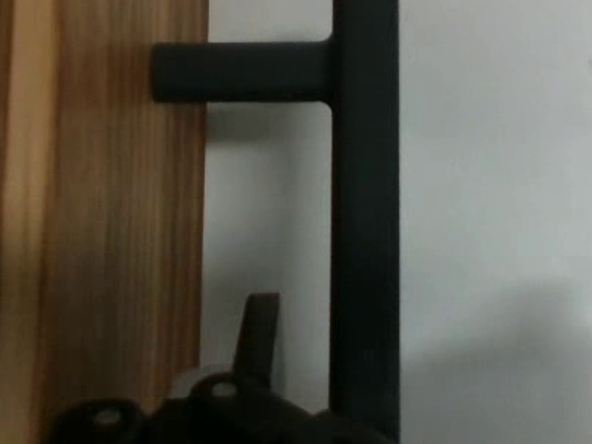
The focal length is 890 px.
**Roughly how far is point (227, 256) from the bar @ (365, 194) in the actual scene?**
8.0cm.

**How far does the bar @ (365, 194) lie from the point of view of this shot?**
18.4cm.

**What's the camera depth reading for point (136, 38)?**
18.3cm.

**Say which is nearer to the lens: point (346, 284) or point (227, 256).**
Point (346, 284).

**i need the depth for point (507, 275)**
24.3cm.

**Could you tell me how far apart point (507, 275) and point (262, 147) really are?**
7.8cm.

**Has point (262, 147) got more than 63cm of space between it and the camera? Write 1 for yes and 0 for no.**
0

